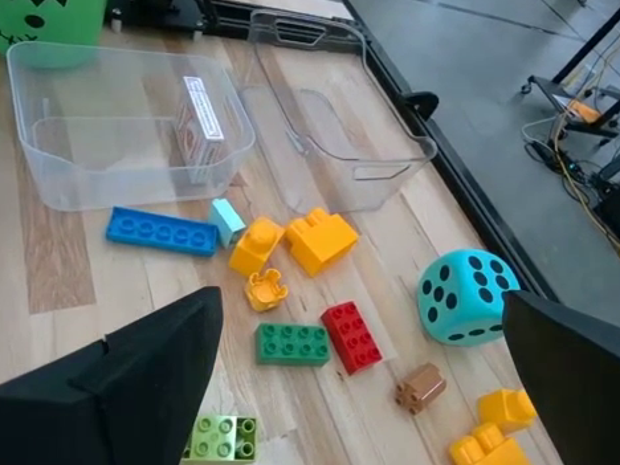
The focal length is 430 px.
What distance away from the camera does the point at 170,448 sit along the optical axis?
81 mm

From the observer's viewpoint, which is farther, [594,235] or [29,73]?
[594,235]

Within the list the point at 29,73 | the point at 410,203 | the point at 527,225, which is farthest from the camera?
the point at 527,225

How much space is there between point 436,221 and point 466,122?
8.435ft

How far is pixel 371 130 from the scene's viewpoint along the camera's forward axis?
2.195 ft

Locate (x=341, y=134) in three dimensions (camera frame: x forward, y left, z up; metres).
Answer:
(0.633, -0.046, 0.144)

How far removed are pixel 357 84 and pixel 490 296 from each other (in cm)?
45.4

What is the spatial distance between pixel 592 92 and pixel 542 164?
1.098 metres

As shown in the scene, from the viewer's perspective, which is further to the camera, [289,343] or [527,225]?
[527,225]

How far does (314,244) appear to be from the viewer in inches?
17.65

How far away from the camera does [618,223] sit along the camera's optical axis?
2712 mm

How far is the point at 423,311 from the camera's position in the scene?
47.9 centimetres

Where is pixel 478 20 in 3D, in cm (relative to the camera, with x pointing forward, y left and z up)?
(423.3, -169.4, 212.5)

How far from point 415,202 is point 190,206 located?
314 mm

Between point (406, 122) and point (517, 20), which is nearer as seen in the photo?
point (406, 122)

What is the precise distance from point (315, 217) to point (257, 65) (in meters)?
0.301

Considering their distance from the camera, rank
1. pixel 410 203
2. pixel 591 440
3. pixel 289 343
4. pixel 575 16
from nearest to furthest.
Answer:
1. pixel 591 440
2. pixel 289 343
3. pixel 410 203
4. pixel 575 16

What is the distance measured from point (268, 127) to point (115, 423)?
542 millimetres

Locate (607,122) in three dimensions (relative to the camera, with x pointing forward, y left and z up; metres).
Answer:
(3.277, -2.336, 0.864)

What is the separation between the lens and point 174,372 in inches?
3.18

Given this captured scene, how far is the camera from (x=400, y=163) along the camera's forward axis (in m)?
0.474

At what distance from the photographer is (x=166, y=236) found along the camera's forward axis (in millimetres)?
411

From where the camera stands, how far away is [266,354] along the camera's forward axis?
0.373 m
